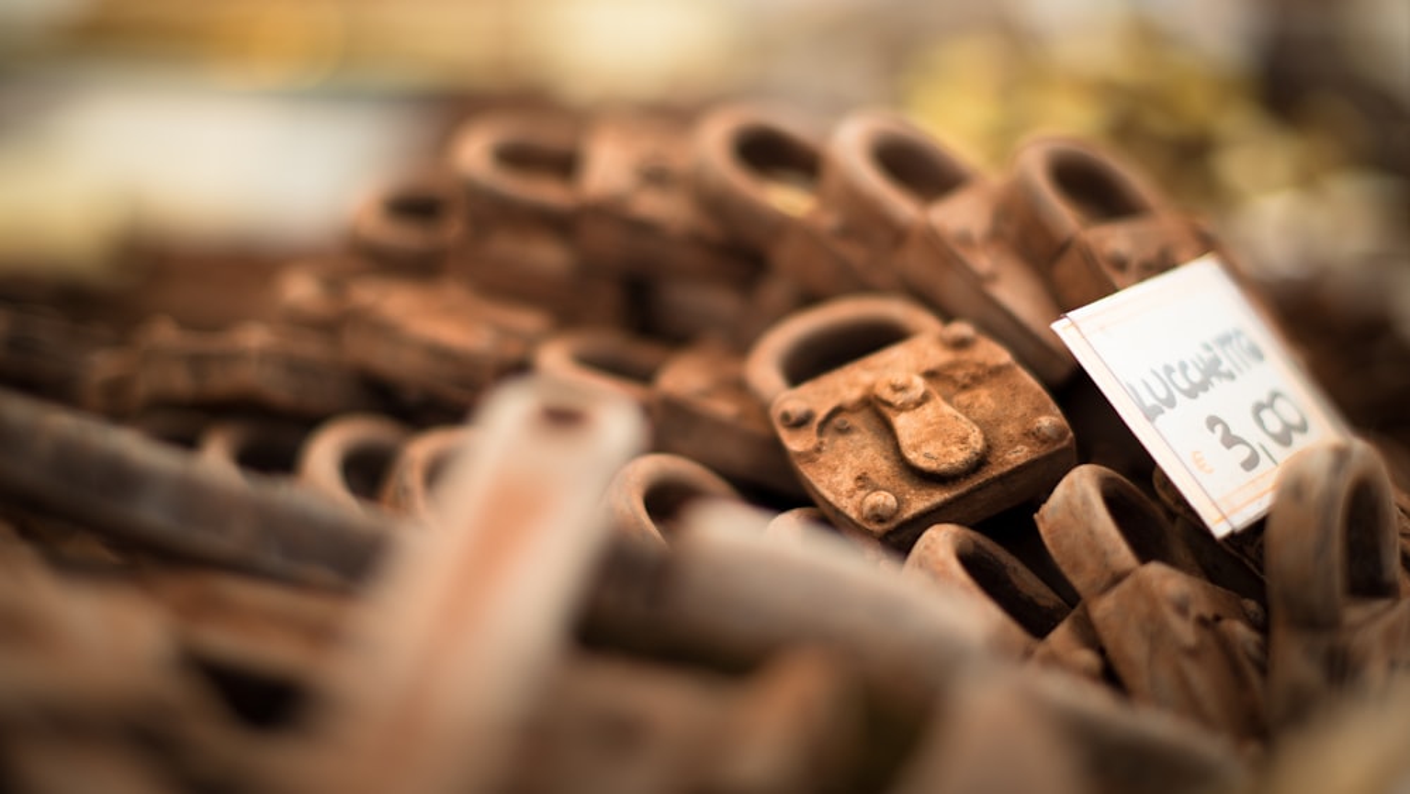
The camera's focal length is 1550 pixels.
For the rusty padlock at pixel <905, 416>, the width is 5.0 centimetres.
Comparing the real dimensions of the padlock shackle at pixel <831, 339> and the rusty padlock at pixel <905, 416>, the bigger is the rusty padlock.
